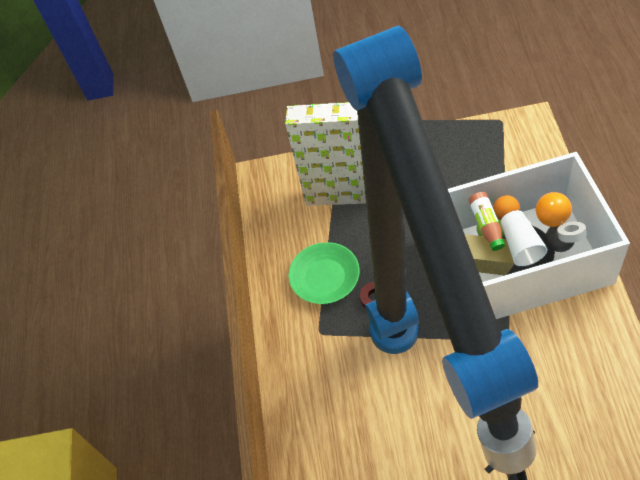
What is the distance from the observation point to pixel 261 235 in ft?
6.609

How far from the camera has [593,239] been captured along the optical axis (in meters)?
1.843

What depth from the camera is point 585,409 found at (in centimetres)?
166.6

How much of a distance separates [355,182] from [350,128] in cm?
19.9

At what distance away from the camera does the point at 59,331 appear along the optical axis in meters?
2.979

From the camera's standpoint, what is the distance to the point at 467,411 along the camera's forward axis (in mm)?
1002

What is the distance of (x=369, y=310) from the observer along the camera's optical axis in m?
1.723

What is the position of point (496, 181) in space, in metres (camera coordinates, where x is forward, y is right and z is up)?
(1.816, 0.399, 0.132)

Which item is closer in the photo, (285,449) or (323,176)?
(285,449)

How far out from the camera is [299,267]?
6.339 feet

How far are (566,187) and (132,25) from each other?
2.621 meters

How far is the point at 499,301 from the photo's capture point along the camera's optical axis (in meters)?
1.737

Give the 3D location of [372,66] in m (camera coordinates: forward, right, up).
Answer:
(1.014, 0.066, 0.219)

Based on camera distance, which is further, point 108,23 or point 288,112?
point 108,23

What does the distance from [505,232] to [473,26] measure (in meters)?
2.048

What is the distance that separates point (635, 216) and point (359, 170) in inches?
57.52

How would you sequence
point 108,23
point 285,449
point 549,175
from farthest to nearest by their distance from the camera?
point 108,23 → point 549,175 → point 285,449
